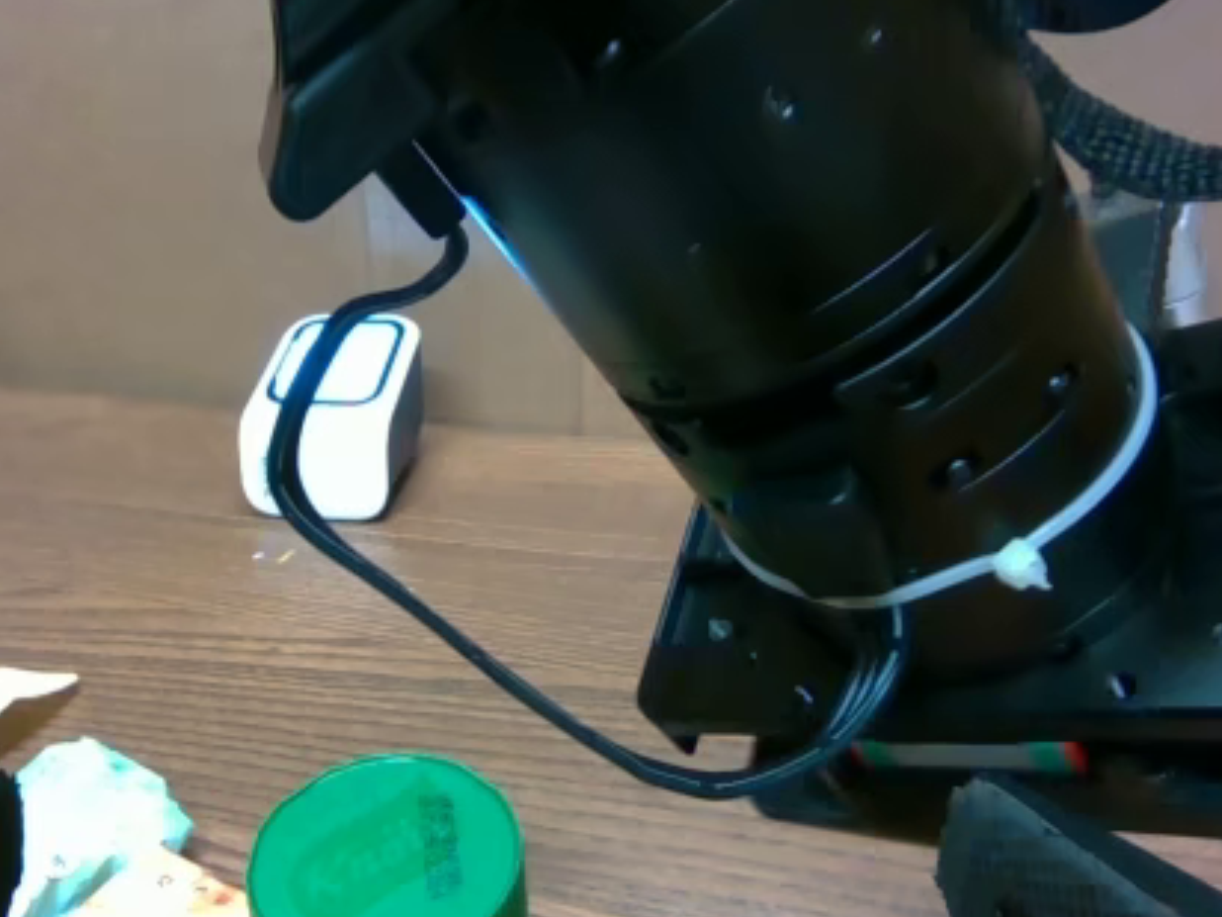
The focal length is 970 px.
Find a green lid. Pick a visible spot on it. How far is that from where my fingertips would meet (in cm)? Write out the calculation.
Where the fingertips would meet: at (484, 818), depth ≈ 9.5 cm
Green lid: at (387, 885), depth ≈ 22.0 cm
Forward = object depth − fingertip depth = 22.0 − 9.5 = 12.5 cm
Right of the fingertips ≈ -2.3 cm
Down from the fingertips ≈ 6.2 cm
Distance = √(forward² + right² + down²) = √(12.5² + (-2.3)² + 6.2²) = 14.1 cm
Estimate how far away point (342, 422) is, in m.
0.55
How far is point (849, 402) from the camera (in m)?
0.12
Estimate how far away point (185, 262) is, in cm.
72.5
